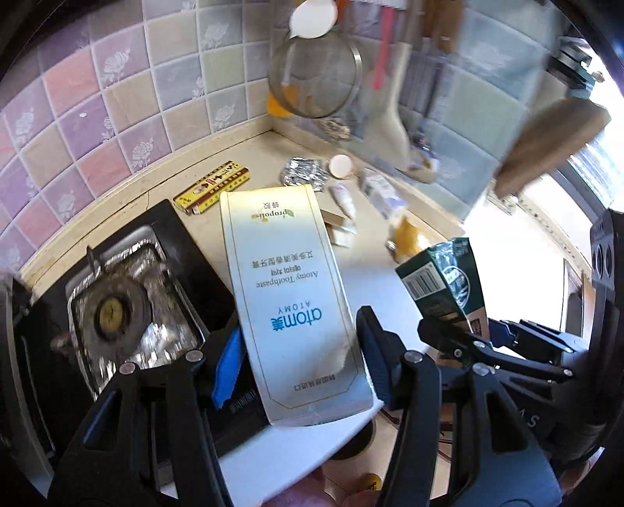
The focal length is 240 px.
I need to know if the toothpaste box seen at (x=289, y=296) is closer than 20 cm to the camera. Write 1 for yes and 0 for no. 1
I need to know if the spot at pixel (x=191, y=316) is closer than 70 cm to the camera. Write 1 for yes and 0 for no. 1
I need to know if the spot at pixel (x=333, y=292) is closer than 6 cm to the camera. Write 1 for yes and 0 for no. 0
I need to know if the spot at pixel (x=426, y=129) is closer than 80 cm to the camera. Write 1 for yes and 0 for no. 1
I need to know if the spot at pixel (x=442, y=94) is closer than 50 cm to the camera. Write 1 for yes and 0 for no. 1
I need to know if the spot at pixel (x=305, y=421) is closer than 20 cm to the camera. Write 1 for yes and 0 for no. 1
